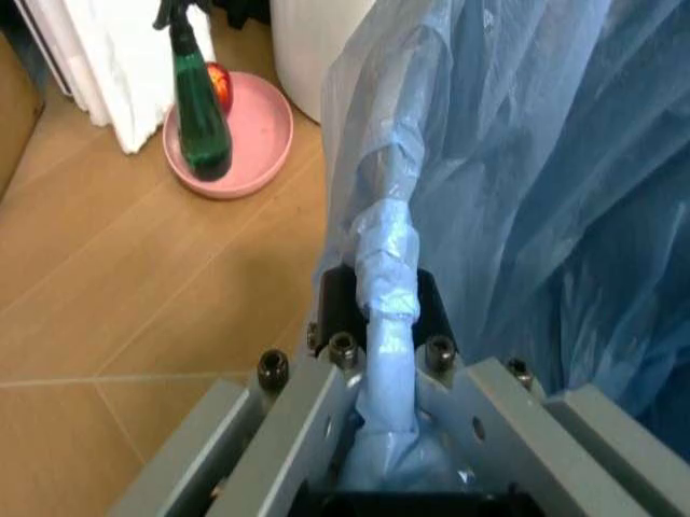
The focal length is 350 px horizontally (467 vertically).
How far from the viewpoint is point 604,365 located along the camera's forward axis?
221 mm

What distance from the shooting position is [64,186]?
543mm

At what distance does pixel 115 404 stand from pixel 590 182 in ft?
1.677

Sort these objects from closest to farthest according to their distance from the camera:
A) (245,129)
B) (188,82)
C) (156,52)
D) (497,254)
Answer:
(497,254) → (188,82) → (156,52) → (245,129)

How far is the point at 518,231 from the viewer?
21.0cm

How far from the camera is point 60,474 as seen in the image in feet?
1.316

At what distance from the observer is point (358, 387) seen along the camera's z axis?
0.090 metres

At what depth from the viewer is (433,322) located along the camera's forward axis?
0.339ft

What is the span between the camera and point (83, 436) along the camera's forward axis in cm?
41.7

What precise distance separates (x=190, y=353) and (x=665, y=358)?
1.552ft

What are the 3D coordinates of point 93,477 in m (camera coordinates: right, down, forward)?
(-0.288, 0.189, 0.404)

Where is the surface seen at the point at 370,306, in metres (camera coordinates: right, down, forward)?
(0.007, 0.009, 0.091)

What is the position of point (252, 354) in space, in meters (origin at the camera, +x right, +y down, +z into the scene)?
(-0.120, 0.095, 0.473)

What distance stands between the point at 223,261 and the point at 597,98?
18.38 inches

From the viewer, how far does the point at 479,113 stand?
0.491 ft

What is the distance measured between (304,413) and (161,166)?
23.54 inches

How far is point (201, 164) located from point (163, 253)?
118 millimetres

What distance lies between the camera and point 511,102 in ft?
0.504

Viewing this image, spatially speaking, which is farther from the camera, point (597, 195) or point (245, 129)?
point (245, 129)

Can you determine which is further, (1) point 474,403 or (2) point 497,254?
(2) point 497,254

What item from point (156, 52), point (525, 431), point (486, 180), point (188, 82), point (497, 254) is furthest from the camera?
point (156, 52)

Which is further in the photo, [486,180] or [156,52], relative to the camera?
[156,52]

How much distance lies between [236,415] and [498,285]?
0.639ft
